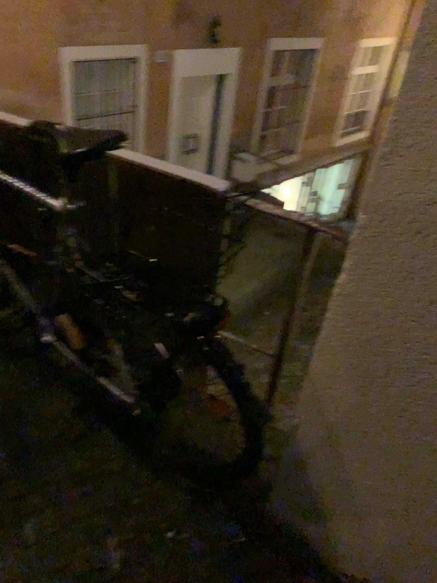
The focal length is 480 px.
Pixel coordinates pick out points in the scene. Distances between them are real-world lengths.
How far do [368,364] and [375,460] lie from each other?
9.9 inches

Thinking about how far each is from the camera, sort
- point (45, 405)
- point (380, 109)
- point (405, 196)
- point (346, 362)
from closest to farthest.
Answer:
point (380, 109) < point (405, 196) < point (346, 362) < point (45, 405)

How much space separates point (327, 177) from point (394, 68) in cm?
20

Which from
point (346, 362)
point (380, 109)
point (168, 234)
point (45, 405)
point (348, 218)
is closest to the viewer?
point (380, 109)

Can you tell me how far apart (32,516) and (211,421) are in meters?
0.61

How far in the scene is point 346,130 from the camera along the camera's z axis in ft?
2.77

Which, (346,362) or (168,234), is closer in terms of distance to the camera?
(346,362)

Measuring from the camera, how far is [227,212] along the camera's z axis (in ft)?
4.27

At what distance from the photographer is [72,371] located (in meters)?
1.86

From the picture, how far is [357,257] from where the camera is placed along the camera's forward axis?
3.02ft

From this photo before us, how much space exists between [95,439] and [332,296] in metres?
1.03

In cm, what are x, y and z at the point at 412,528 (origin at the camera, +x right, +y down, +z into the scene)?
(45, 56, 111)

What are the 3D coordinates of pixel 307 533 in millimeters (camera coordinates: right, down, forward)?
(253, 699, 1368)

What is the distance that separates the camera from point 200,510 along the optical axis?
1.47m

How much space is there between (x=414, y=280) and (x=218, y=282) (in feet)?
1.57

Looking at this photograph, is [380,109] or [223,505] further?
[223,505]

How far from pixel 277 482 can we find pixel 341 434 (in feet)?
1.71

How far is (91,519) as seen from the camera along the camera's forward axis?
4.59ft

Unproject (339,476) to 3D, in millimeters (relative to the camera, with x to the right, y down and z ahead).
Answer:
(304, 477, 1212)

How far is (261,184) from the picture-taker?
1.21 meters

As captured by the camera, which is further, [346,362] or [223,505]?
[223,505]

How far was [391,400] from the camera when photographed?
1013 millimetres

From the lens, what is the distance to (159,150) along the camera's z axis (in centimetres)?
139
